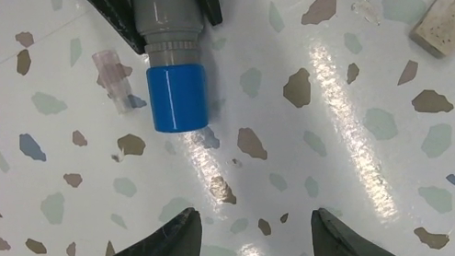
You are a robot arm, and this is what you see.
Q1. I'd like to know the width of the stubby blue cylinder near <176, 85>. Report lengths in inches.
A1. 1.0in

